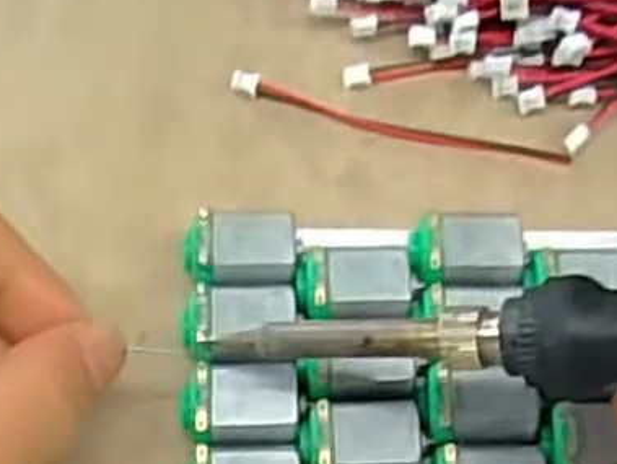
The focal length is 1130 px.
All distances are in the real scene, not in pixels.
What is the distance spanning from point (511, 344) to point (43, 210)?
134mm

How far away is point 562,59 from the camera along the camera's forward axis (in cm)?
30.0

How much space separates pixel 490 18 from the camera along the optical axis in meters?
0.305

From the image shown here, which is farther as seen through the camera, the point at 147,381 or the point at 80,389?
the point at 147,381

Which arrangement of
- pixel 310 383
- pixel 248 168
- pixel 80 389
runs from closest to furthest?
pixel 80 389 < pixel 310 383 < pixel 248 168

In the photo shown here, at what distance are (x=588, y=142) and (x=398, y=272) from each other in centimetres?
7.0

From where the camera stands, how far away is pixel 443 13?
11.89 inches

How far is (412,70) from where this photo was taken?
31.0 centimetres

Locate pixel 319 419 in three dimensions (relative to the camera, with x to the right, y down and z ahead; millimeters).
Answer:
(3, 42, 249)

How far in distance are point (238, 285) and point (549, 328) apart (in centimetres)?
8.7

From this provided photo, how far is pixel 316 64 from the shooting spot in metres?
0.310

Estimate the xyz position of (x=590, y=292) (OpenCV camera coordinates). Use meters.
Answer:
(0.051, 0.011, 0.205)

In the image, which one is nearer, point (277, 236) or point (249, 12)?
point (277, 236)

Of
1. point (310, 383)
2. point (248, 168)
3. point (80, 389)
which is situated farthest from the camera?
point (248, 168)

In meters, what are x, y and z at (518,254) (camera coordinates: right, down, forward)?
(0.050, 0.005, 0.269)

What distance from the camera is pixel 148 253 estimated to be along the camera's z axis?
283 mm

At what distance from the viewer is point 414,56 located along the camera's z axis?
31.2 cm

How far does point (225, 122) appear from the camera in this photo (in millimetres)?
302

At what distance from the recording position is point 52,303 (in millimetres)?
233

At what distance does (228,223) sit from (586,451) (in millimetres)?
98

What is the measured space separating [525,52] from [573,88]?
1.6 centimetres

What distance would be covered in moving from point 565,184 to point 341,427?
95 mm
